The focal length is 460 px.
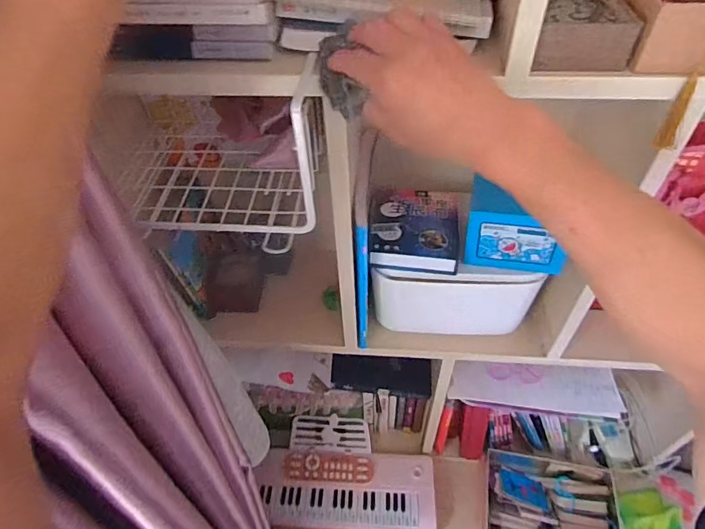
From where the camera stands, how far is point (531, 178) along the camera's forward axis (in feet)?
0.99

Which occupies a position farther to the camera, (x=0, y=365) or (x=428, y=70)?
(x=428, y=70)

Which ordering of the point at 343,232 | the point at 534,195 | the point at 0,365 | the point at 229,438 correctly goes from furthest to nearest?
the point at 229,438 → the point at 343,232 → the point at 534,195 → the point at 0,365

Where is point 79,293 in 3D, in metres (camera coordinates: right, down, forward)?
(-0.190, 0.020, 0.324)

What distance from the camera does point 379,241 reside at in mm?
599

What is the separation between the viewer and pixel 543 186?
30.1 centimetres

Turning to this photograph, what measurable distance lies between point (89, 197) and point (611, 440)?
3.638ft

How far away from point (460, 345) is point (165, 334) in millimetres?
461

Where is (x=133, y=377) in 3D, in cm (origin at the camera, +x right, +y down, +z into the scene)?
(-18.4, 9.5, 38.9)

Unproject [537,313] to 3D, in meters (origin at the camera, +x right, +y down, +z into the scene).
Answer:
(0.284, 0.075, 0.715)

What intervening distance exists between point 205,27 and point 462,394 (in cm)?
68.3

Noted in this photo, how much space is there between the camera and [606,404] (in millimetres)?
809

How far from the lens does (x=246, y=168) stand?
529 mm

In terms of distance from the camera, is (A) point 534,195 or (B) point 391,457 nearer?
(A) point 534,195

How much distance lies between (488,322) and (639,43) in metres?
0.43

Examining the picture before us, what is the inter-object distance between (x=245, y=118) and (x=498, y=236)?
1.114 ft

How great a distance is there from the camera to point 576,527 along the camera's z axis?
887mm

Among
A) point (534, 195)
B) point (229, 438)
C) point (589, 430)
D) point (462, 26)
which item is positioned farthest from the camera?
point (589, 430)

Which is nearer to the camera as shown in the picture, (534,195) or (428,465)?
(534,195)

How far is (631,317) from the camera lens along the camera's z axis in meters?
0.30

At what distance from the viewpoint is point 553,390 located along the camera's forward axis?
810mm

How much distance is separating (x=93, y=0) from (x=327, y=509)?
0.99m

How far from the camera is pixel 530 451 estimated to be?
1030 millimetres
